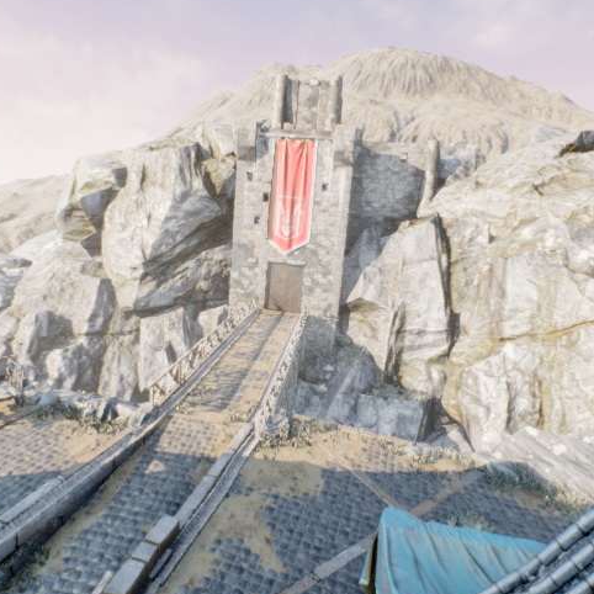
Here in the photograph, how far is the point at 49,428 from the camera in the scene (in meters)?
13.3

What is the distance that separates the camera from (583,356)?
20.3 metres

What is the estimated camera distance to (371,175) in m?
32.5

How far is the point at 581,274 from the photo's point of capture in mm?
21734

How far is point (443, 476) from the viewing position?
42.4ft

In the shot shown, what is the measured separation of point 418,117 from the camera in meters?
69.6

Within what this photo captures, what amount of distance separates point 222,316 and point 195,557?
25676 mm

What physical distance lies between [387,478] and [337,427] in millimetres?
3020

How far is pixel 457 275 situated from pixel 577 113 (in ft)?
252

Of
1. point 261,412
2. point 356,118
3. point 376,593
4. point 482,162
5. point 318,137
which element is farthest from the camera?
point 356,118

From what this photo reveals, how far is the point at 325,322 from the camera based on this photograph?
32174 millimetres

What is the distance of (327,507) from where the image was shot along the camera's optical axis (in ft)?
36.6

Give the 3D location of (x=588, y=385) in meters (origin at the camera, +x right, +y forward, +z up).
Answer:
(13.83, 19.67, -4.13)

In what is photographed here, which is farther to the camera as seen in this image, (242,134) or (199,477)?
(242,134)

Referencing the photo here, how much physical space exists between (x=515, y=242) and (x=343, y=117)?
52.3 meters

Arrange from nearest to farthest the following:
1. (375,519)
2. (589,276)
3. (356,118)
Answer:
(375,519)
(589,276)
(356,118)

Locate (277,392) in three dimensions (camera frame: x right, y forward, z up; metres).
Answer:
(-0.85, 16.98, -4.02)

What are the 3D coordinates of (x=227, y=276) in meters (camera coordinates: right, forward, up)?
(-6.10, 33.96, 1.84)

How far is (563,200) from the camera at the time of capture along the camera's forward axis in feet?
84.3

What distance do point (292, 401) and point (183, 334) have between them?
435 inches

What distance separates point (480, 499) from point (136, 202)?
31876 mm

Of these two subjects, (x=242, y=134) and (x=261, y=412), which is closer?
(x=261, y=412)

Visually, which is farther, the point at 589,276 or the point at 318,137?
the point at 318,137
